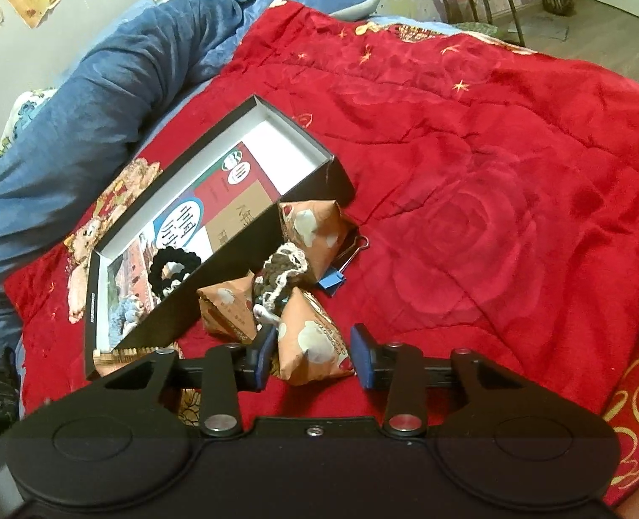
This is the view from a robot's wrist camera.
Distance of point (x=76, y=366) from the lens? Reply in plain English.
30.6 centimeters, roughly.
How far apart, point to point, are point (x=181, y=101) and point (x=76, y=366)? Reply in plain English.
It comes to 69.1 centimeters.
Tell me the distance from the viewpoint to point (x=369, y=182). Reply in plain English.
Approximately 24.2 centimeters.
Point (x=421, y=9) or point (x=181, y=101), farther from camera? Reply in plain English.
I'd go with point (x=421, y=9).
